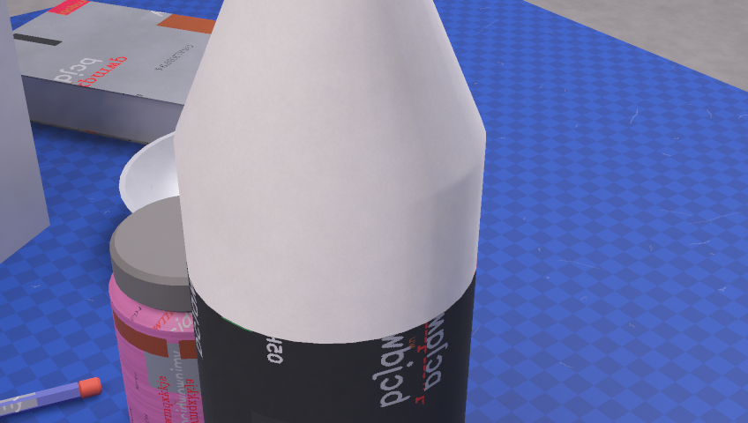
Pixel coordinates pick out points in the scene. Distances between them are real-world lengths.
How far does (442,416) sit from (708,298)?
0.28 meters

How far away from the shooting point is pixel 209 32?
693mm

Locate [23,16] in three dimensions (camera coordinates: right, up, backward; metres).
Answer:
(-0.278, 0.155, -0.802)

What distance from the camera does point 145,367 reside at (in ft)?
1.20

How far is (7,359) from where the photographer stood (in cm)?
45.6

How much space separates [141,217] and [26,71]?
1.009 feet

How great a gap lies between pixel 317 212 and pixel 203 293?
47 millimetres

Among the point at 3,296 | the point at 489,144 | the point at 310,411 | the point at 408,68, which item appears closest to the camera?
the point at 408,68

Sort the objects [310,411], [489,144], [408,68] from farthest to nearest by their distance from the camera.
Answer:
1. [489,144]
2. [310,411]
3. [408,68]

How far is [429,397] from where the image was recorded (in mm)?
257

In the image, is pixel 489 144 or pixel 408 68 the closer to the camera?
pixel 408 68

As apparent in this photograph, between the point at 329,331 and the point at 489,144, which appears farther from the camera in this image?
the point at 489,144

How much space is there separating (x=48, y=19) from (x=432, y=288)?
55.1 centimetres

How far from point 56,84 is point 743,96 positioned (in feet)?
1.49

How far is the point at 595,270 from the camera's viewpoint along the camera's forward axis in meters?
0.52

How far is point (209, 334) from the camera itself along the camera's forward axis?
0.25 meters

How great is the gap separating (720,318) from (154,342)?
276 millimetres

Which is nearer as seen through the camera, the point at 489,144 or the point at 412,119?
the point at 412,119

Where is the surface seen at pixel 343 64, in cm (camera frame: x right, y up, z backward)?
(-0.6, 3.1, -21.1)

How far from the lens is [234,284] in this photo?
9.24 inches

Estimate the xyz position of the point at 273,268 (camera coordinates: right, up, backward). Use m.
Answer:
(-0.023, -0.013, -0.226)

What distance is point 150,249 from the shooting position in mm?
356

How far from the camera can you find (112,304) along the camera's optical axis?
365 mm
